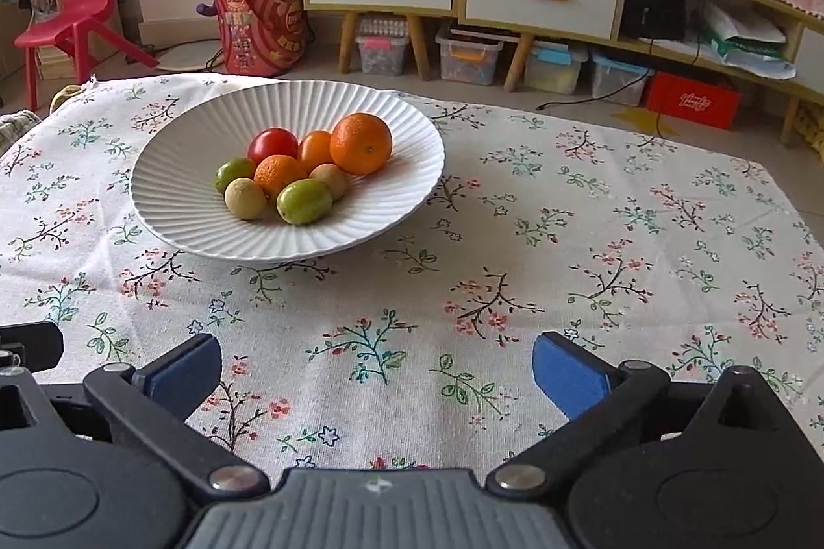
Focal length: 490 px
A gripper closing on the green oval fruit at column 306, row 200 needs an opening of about 33 millimetres.
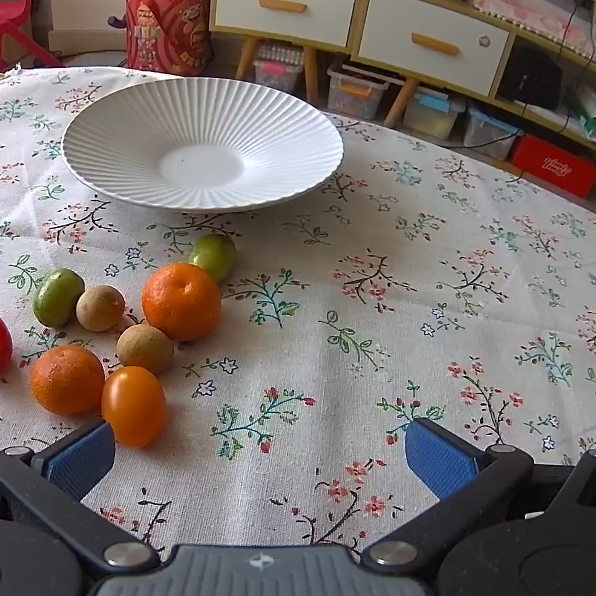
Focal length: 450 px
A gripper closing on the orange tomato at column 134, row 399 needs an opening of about 29 millimetres.
